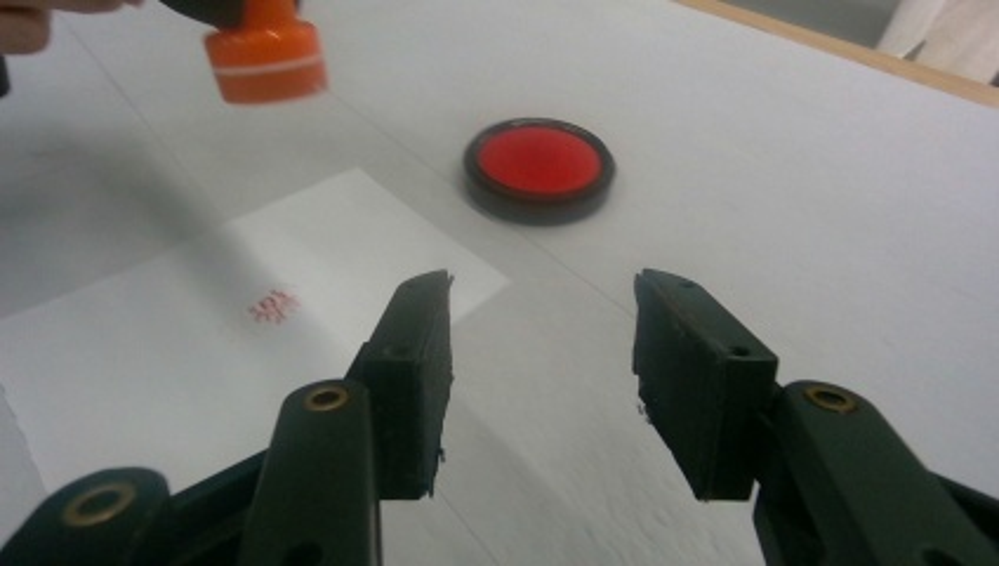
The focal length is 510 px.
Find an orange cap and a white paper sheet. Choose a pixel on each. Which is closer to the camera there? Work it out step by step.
Orange cap: at (265, 55), depth ≈ 11.4 cm
White paper sheet: at (154, 364), depth ≈ 16.5 cm
Depths: 11.4 < 16.5
Closer to the camera: orange cap
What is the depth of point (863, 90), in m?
0.32
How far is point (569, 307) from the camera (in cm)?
18.7
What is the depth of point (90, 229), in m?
0.21
